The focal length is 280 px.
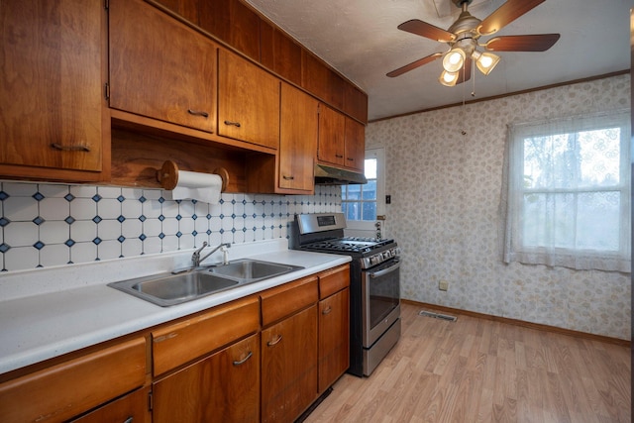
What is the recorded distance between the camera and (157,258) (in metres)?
1.50

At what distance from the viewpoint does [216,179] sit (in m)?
1.64

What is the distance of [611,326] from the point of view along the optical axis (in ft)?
8.10

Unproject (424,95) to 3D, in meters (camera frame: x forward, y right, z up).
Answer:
(2.95, 1.13, 1.22)

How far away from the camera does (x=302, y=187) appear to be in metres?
2.07

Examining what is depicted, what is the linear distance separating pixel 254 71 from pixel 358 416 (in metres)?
2.13

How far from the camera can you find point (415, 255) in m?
3.43

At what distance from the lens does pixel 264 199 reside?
2178mm

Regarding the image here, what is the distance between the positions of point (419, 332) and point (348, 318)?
1147 mm

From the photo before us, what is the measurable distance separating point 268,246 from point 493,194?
2.41 m

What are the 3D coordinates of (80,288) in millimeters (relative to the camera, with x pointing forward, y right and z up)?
(1221, -1031, -337)

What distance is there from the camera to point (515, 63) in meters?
2.29

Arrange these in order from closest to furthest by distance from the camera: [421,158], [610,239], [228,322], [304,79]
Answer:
[228,322] < [304,79] < [610,239] < [421,158]

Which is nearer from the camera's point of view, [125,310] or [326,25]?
[125,310]

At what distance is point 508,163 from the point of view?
284 cm

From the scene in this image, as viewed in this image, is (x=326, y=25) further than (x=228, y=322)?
Yes

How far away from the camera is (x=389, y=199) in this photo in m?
3.60

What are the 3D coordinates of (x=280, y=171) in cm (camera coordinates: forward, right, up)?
(187, -24, 27)

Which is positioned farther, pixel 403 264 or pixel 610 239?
pixel 403 264

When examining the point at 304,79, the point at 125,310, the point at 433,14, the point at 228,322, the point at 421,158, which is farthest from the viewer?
the point at 421,158

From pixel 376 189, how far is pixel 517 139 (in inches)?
61.5

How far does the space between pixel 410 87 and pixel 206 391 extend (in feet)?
9.45

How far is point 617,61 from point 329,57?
2314mm
